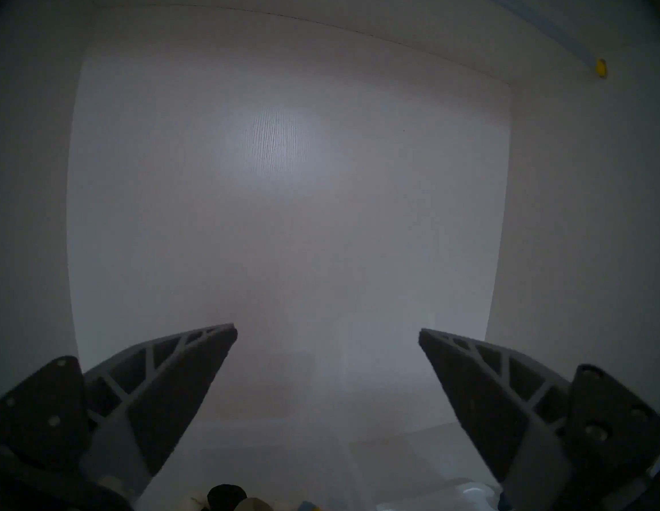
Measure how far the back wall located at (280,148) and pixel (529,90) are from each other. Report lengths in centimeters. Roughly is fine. ~63 cm
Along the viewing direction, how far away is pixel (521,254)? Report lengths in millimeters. It's 643 mm away.
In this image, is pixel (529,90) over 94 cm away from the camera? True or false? false
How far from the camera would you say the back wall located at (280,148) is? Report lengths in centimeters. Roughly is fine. Maybe 52 cm.
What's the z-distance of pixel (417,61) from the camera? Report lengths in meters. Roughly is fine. 0.57 m from the camera.
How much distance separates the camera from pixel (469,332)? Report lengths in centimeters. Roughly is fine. It's roughly 72 cm from the lens.
